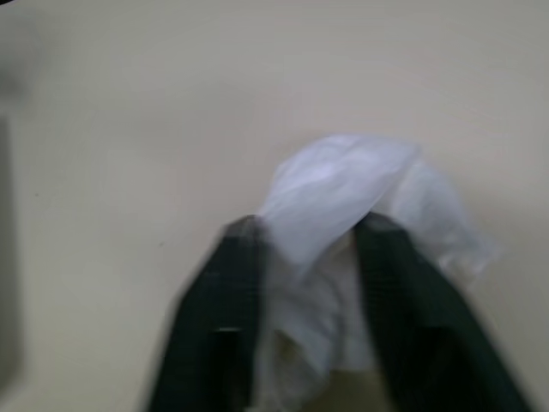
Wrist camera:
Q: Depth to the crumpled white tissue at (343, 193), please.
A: It's roughly 0.092 meters from the lens.
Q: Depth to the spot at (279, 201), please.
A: It's roughly 0.098 meters from the lens.
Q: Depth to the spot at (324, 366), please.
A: It's roughly 0.083 meters from the lens.
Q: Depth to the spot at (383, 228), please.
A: It's roughly 0.077 meters from the lens.
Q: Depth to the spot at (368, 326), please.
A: It's roughly 0.075 meters from the lens.
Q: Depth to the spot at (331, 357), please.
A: It's roughly 0.084 meters from the lens.
